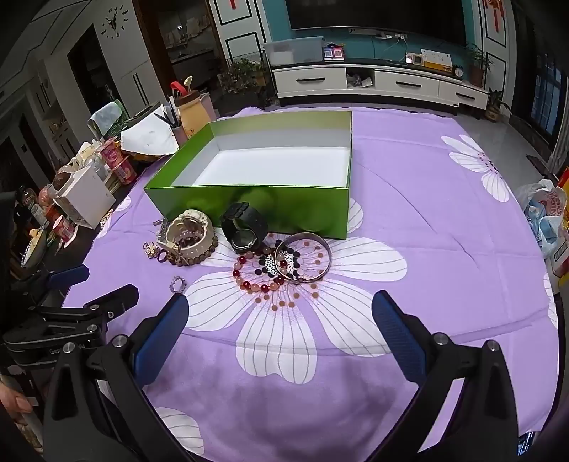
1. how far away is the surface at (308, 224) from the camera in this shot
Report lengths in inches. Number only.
9.3
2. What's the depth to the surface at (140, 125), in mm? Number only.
473
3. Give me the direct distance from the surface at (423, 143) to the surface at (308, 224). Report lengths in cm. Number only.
32.3
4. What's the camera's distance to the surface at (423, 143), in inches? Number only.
13.5
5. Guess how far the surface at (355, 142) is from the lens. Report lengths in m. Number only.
0.369
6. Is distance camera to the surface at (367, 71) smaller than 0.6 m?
no
